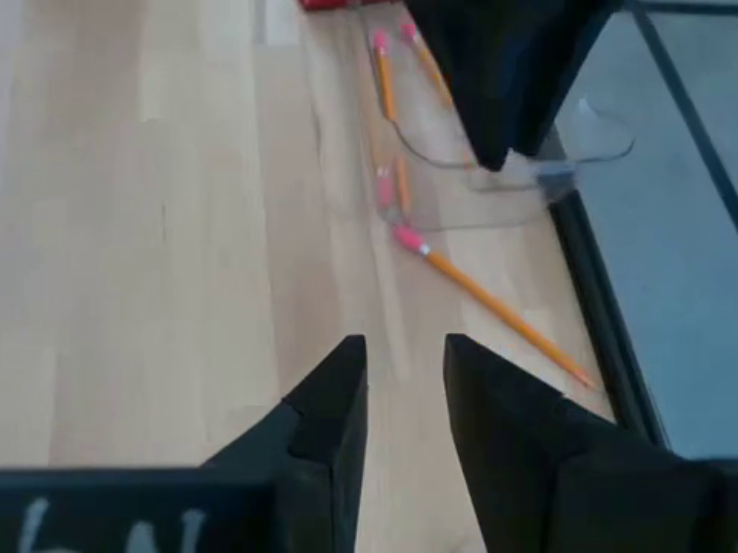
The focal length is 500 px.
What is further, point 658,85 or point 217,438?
point 658,85

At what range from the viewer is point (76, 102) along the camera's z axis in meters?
0.398

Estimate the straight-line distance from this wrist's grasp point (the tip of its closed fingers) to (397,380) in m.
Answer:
0.253

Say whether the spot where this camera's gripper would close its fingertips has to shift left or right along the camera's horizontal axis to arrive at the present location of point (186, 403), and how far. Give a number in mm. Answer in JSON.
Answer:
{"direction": "left", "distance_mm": 129}

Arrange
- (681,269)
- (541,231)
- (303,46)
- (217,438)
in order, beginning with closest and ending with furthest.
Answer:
1. (217,438)
2. (541,231)
3. (303,46)
4. (681,269)

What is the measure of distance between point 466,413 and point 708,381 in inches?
61.62

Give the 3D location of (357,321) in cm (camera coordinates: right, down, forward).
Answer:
(-0.8, 3.3, 36.7)

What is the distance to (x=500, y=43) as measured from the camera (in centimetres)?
16.3

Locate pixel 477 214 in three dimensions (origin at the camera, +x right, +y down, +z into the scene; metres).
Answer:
(0.091, -0.052, 0.421)

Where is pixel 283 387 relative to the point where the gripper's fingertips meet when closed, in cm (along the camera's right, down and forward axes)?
(-6.8, 5.8, 23.1)

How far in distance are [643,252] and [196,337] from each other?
4.816ft

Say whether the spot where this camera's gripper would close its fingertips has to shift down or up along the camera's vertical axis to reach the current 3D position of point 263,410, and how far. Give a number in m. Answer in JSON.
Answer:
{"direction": "down", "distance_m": 0.071}

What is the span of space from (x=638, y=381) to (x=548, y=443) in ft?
1.184

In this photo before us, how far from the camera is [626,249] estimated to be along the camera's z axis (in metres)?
1.467

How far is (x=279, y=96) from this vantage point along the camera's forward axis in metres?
0.435

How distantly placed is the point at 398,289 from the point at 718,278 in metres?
1.502

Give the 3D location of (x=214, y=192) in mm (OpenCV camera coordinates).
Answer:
(-120, -65, 388)

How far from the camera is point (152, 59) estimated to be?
427 mm

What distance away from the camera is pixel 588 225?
0.415 meters

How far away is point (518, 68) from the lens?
17.9 cm

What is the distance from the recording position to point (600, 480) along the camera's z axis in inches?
2.15

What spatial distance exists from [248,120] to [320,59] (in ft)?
0.321

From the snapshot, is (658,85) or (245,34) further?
(658,85)

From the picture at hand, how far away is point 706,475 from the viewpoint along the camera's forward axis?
0.131 ft

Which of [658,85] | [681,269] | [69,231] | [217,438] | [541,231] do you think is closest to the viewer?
[217,438]

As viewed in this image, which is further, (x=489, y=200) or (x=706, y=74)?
(x=706, y=74)

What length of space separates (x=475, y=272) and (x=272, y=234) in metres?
0.162
